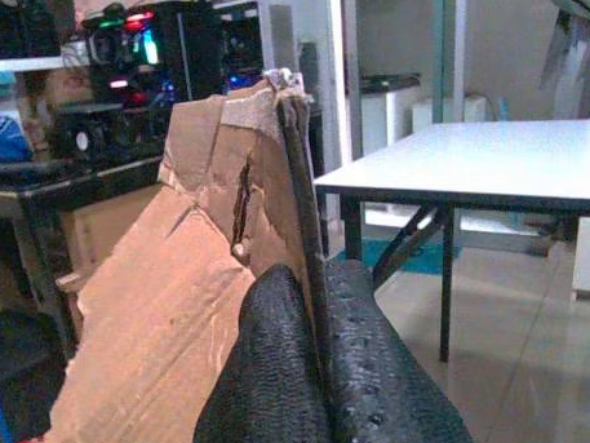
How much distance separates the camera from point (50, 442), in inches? Roughly 5.9 inches.
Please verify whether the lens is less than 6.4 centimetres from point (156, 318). no
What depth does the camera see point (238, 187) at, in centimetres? It's 15.1 centimetres away.
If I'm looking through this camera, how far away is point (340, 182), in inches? About 36.6 inches from the camera.
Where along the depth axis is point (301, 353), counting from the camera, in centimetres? 6.6 centimetres.
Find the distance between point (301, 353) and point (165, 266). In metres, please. approx 0.119 metres
